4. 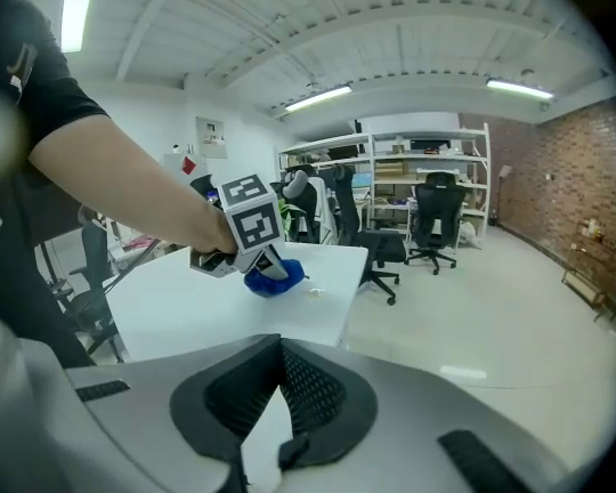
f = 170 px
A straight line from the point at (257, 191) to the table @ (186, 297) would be 33.1 cm long.
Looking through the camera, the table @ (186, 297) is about 34.1 cm away.
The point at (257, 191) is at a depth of 19.6 cm.
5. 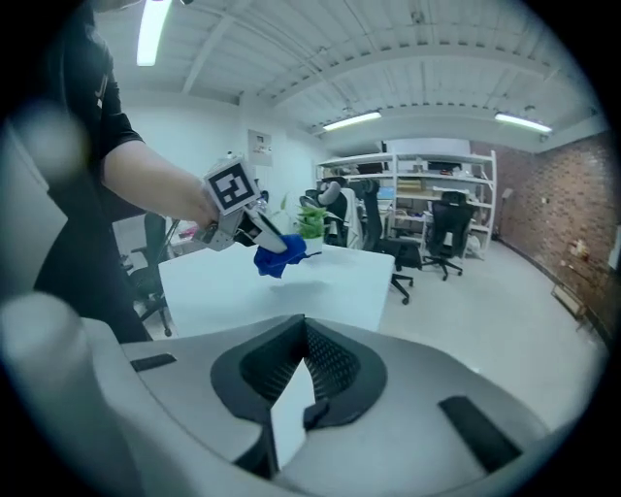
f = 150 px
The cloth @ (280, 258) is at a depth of 28.7 cm.
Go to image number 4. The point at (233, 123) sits 229.5 cm from the camera.
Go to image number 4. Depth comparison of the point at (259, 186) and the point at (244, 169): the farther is the point at (244, 169).
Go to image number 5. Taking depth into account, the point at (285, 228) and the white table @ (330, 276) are 268.6 cm apart.
